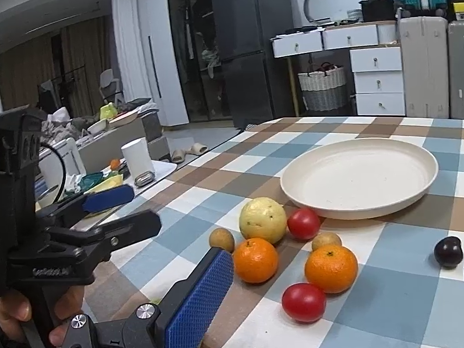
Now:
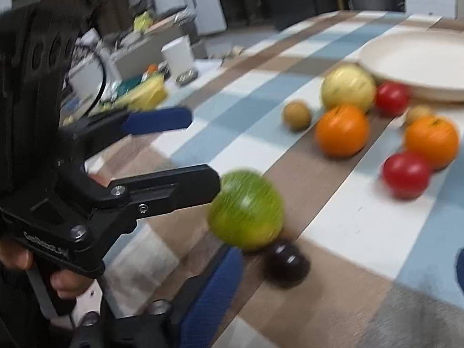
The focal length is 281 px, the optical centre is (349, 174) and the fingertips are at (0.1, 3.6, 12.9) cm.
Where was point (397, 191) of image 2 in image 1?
[295, 318]
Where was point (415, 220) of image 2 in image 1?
[312, 342]
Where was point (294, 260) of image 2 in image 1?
out of view
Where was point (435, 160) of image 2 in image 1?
[332, 287]
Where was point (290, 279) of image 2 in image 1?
out of view
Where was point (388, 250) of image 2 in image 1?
out of view
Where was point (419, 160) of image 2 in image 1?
[313, 290]
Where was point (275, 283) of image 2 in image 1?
out of view
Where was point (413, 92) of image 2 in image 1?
[326, 214]
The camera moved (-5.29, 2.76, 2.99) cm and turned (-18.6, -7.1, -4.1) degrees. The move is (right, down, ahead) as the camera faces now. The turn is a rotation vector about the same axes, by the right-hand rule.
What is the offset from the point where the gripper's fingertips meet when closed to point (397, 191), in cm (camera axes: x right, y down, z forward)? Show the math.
In image 1: (295, 318)
Lens distortion: too large to triangulate
Depth by eye ≈ 18.8 cm
Right of the camera = (x - centre x) * depth / focal length = (397 - 349) * 18.8 / 281 = 3.2 cm
Down from the camera = (y - centre y) * depth / focal length = (191 - 174) * 18.8 / 281 = 1.1 cm
Offset = (right, down, depth) - fingertips = (3.2, 1.1, 18.8) - (0.1, 3.6, 12.9) = (3.1, -2.5, 5.9) cm
Is that point where the fingertips would close? no
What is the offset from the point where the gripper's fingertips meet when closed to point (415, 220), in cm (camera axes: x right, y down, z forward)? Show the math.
In image 1: (312, 342)
Lens distortion: too large to triangulate
Depth by eye ≈ 18.2 cm
Right of the camera ≈ 4.4 cm
Down from the camera ≈ 3.1 cm
Offset = (right, down, depth) - fingertips = (4.4, 3.1, 18.2) - (0.1, 3.6, 12.9) = (4.3, -0.5, 5.3) cm
Is that point where the fingertips would close? no
